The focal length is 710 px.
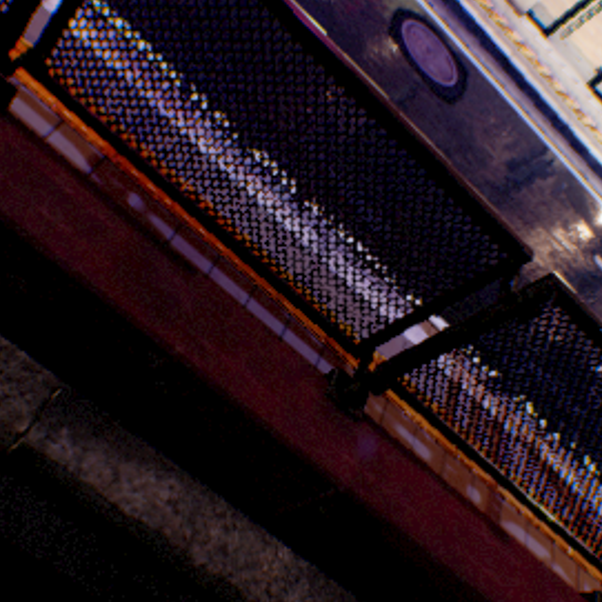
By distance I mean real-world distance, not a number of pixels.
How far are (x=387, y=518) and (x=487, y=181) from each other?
616 cm

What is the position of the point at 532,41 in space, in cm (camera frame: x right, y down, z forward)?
(386, -433, 1170)

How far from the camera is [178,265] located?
3486 mm

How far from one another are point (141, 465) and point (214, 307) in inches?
37.9

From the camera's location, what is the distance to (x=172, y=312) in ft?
11.0

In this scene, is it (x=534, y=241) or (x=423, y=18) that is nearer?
(x=534, y=241)

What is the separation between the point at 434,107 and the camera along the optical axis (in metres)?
8.81

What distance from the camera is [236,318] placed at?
3572 mm

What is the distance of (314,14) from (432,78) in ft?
6.53

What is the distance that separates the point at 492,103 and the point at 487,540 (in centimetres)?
751

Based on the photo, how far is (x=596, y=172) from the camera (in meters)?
11.3

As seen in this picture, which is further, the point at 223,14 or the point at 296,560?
the point at 223,14

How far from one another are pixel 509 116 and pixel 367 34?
2.86 meters

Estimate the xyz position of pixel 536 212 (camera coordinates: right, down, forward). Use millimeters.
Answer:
(3152, -1192, 9390)

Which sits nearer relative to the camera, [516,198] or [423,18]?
[516,198]

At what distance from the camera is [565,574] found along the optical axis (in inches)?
238

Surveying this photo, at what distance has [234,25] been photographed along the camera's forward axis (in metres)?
6.85

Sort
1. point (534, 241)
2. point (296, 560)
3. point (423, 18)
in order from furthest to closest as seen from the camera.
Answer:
1. point (423, 18)
2. point (534, 241)
3. point (296, 560)

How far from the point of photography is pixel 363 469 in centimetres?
367

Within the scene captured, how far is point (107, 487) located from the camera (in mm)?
3598

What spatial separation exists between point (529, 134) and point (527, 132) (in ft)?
0.18

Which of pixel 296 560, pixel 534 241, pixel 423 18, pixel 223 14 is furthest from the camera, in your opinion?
pixel 423 18

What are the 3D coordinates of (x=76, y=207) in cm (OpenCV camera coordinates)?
(-101, -43, 326)
